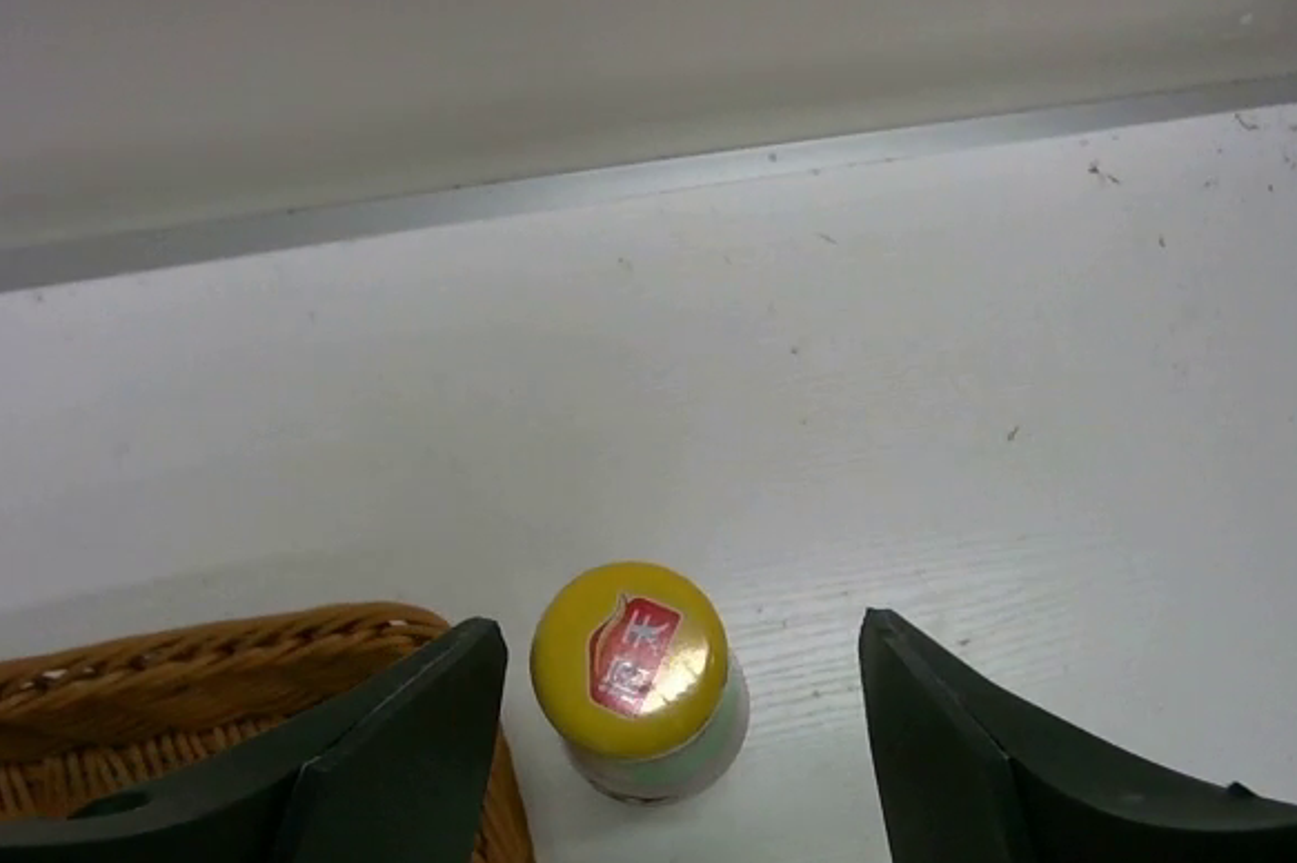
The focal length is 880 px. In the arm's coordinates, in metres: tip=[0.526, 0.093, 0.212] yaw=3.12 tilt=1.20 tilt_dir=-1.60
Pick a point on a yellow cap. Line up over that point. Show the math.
Yellow cap: pixel (632, 643)
Going straight down, the gripper lands at: (679, 634)
Offset right in the picture ≈ -0.007 m
Offset up in the picture ≈ -0.002 m
Picture right, in the arm's axes = (cos(yaw), sin(yaw)) = (cos(3.12), sin(3.12)) = (-1.000, 0.022)
Picture up, in the arm's axes = (-sin(yaw), cos(yaw)) = (-0.022, -1.000)
Move = offset right * picture right + offset up * picture up = -0.007 * (-1.000, 0.022) + (-0.002) * (-0.022, -1.000) = (0.007, 0.002) m
Goal = tip + move = (0.526, 0.093) + (0.007, 0.002) = (0.533, 0.095) m
Length of the move = sqrt(0.007^2 + 0.002^2) = 0.007 m
Already lined up (within 0.02 m)? 0.007 < 0.02, so yes
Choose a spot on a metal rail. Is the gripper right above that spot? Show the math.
Metal rail: pixel (664, 181)
Going straight down, the gripper lands at: (679, 634)
Offset right in the picture ≈ -0.010 m
Offset up in the picture ≈ 0.244 m
Picture right, in the arm's axes = (cos(yaw), sin(yaw)) = (cos(3.12), sin(3.12)) = (-1.000, 0.022)
Picture up, in the arm's axes = (-sin(yaw), cos(yaw)) = (-0.022, -1.000)
Move = offset right * picture right + offset up * picture up = -0.010 * (-1.000, 0.022) + 0.244 * (-0.022, -1.000) = (0.005, -0.244) m
Goal = tip + move = (0.526, 0.093) + (0.005, -0.244) = (0.531, -0.151) m
Length of the move = sqrt(0.005^2 + (-0.244)^2) = 0.244 m
Lined up (within 0.02 m)? 0.244 >= 0.02, so no
